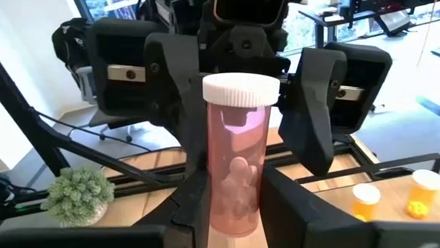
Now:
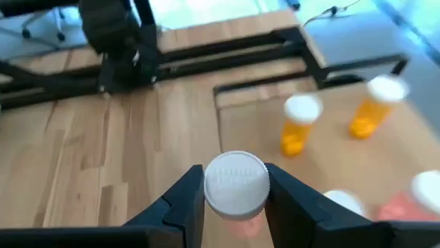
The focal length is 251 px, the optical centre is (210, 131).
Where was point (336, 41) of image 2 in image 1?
[380, 135]
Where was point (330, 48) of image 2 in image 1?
[375, 142]
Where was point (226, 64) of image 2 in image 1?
[287, 161]
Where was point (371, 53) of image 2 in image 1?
[421, 145]
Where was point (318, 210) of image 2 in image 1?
on the gripper
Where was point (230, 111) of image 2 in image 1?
hidden
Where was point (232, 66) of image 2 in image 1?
[292, 163]
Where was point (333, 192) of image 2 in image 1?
out of view
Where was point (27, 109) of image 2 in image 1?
[127, 198]
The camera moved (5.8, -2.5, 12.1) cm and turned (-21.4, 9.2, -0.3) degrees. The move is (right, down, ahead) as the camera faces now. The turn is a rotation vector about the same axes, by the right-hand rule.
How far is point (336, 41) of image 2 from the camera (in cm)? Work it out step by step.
In image 1: (380, 135)
Lens distortion: small
With the camera's turn undone = (380, 135) rotated by (21.4, -9.2, 0.3) degrees = (335, 42)
Parallax in x = 335 - 336 = -1 px, too small to triangulate
Estimated depth ≈ 182.1 cm
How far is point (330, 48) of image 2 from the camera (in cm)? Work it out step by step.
In image 1: (375, 142)
Lens distortion: small
With the camera's turn undone = (375, 142) rotated by (21.4, -9.2, 0.3) degrees = (329, 49)
Parallax in x = 329 - 330 = -1 px, too small to triangulate
Estimated depth ≈ 178.5 cm
